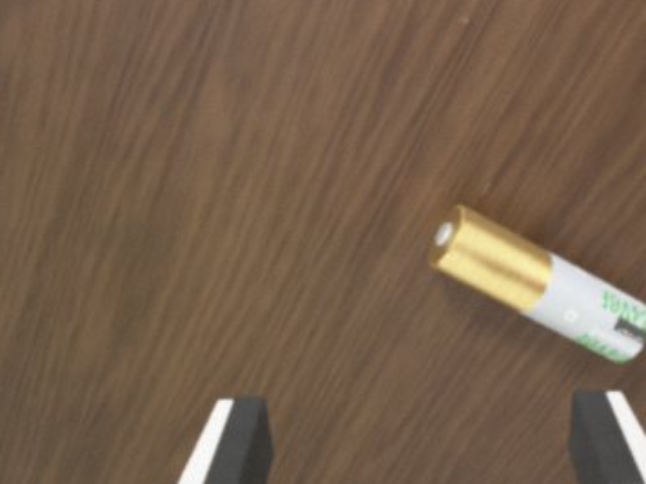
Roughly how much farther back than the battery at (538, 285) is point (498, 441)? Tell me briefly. About 2.4 in further away.
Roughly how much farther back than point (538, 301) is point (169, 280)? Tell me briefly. About 1.5 in further away.
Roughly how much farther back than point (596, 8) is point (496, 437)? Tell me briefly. About 3.3 in further away.
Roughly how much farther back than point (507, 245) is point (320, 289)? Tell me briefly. About 1.4 in further away.
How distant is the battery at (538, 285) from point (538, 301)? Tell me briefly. About 0.2 in, straight-line.
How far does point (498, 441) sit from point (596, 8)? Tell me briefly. approx 6.4 in
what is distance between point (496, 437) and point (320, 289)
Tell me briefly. Approximately 3.6 in.
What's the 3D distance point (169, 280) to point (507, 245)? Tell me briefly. 4.5 in or so.
